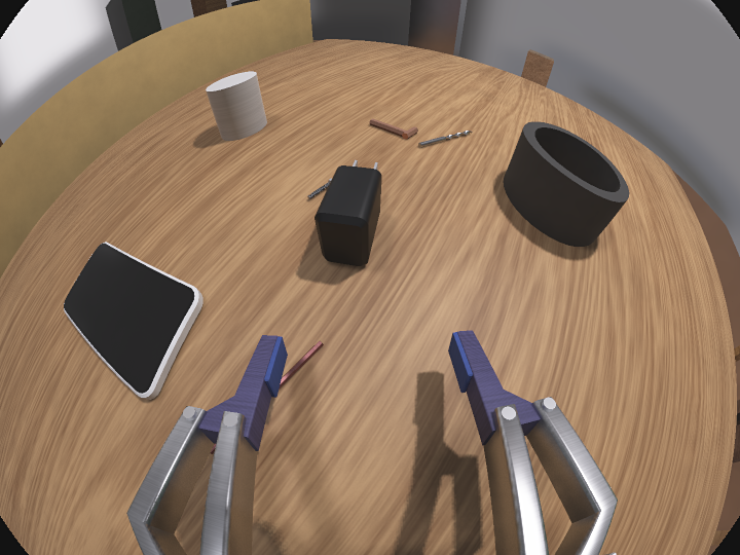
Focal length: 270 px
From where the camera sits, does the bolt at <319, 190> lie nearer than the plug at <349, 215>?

No.

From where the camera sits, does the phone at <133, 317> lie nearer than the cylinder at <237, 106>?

Yes.

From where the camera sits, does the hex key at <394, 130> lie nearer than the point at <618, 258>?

No.

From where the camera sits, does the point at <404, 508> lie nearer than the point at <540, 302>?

Yes.

